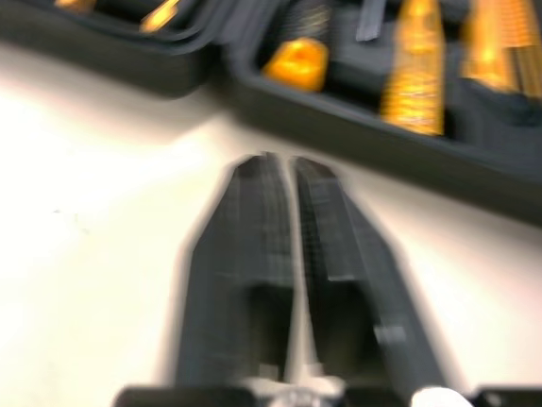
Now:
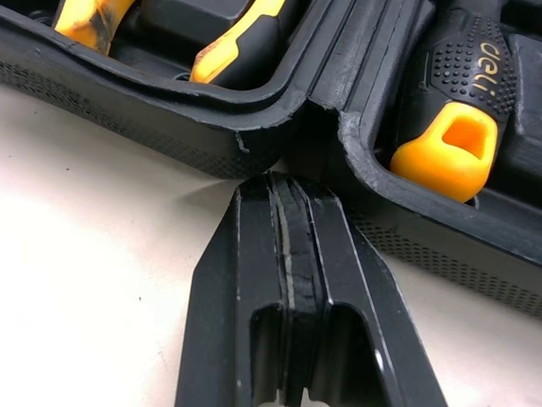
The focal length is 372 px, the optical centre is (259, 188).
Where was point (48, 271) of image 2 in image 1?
[61, 186]
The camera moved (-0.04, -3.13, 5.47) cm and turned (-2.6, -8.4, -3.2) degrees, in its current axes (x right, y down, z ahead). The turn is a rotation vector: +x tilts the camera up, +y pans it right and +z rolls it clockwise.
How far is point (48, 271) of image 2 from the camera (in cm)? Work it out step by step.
In image 1: (61, 186)
Lens distortion: small
Without the rotation = (61, 186) rotated by (2.6, 8.4, 3.2) degrees = (127, 161)
Parallax in y = 161 − 271 = -110 px
Pixels from centre = 161 − 188 = -27 px
Depth = (focal length × move down − pixels from centre × move ahead) ÷ parallax = (372 × (-3.13) − (-27) × 5.47) ÷ (-110) = (-1164.36 − (-147.69)) ÷ (-110) = -1016.67 ÷ (-110) = 9.2 cm
